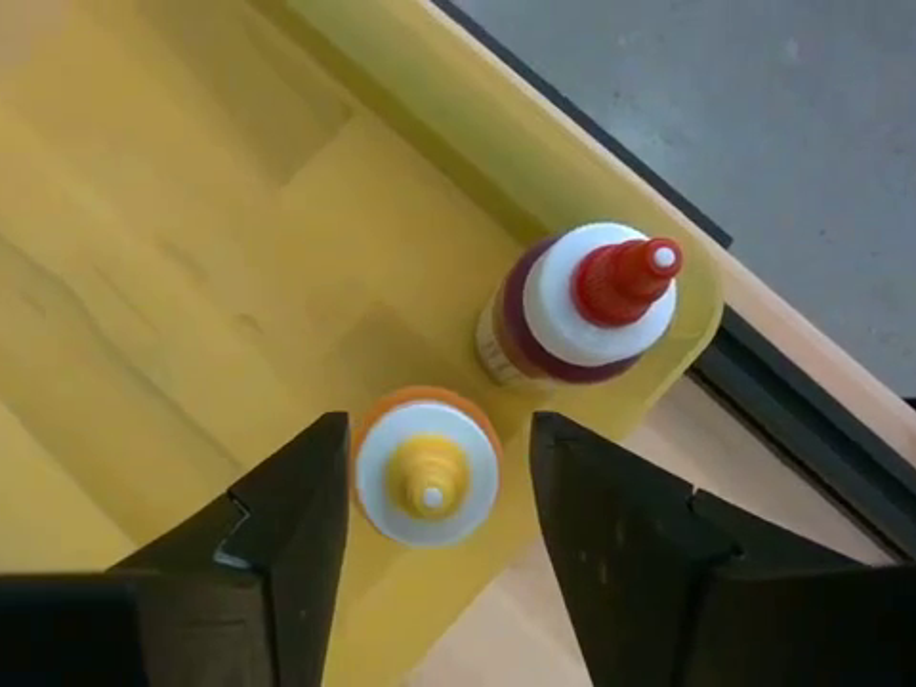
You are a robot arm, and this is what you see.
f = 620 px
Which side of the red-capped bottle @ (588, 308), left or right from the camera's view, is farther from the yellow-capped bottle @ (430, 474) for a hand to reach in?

Right

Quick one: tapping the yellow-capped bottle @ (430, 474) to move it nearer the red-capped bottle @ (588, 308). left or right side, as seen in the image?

Left

